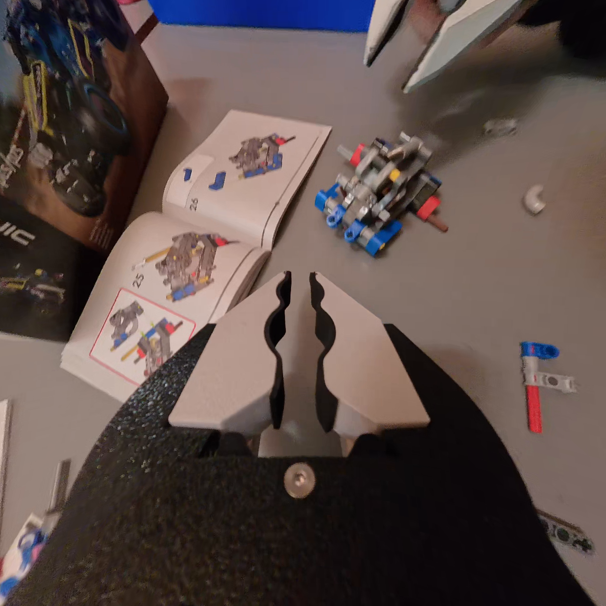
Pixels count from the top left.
Please tell me the depth of pixel (151,150) as seen from the camera. -> 9.7 inches
closest to cam between pixel (231,426) and pixel (110,305)? -> Pixel (231,426)
For this image, determine the depth of pixel (302,7). -> 10.5 inches
